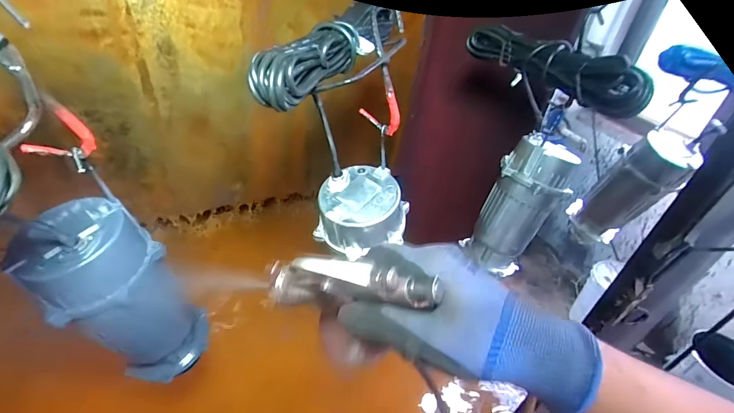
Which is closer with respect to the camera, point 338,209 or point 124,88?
point 338,209

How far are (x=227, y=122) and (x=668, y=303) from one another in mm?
1305

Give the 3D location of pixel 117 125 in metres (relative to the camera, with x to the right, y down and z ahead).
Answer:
(-0.743, -0.242, 1.132)

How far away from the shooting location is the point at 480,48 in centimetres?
76.7

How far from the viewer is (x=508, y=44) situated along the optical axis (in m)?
0.702

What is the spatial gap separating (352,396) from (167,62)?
43.02 inches

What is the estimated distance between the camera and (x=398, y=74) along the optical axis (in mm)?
1471

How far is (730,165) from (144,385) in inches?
53.28

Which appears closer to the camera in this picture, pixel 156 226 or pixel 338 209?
pixel 338 209

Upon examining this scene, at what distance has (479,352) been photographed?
229mm

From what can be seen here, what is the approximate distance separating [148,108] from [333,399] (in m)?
1.024

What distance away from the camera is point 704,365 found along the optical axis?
1.543 metres

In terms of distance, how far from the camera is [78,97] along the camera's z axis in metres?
1.033

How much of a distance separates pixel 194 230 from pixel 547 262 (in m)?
2.094

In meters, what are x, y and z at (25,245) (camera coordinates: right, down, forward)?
(-0.421, 0.048, 0.468)

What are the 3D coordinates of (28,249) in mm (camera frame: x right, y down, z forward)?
(-413, 53, 463)

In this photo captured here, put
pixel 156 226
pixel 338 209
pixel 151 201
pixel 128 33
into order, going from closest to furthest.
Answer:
pixel 338 209
pixel 128 33
pixel 151 201
pixel 156 226

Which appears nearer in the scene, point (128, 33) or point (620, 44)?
point (128, 33)

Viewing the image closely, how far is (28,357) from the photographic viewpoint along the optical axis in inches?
37.27

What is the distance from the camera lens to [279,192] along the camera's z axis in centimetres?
171.9

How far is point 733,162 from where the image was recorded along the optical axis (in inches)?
20.30

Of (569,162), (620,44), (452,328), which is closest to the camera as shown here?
(452,328)

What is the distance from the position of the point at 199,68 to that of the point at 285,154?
51.7 centimetres
